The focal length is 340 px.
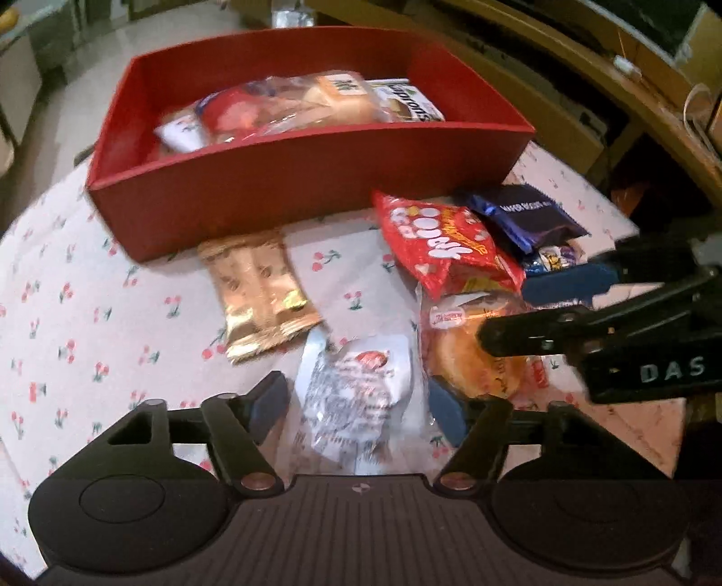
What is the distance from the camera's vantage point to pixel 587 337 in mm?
94

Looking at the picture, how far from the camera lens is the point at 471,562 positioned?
36 millimetres

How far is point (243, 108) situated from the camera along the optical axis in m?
0.182

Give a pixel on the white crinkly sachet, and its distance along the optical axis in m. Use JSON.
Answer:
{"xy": [356, 387], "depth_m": 0.157}

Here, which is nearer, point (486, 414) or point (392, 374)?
point (486, 414)

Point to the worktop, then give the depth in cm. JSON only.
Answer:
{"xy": [112, 323], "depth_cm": 15.8}

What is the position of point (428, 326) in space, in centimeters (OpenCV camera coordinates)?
(3.5, 1.1, 17.3)

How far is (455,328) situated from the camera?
16.5 cm

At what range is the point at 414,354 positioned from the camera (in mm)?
181

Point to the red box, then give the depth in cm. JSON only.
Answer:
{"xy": [289, 179], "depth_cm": 17.3}

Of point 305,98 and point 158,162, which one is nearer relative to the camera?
point 158,162

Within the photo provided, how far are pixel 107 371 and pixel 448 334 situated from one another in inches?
7.30

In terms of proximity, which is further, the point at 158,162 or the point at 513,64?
the point at 513,64

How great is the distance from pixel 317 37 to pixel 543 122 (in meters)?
0.277

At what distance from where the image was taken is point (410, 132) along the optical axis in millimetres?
171

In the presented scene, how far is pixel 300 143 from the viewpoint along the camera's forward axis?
0.153m

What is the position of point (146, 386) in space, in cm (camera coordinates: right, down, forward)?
(-11.2, 4.3, 14.7)

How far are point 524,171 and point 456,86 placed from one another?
0.348 ft

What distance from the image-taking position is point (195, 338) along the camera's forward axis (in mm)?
164

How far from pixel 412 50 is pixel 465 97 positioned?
10.0 cm
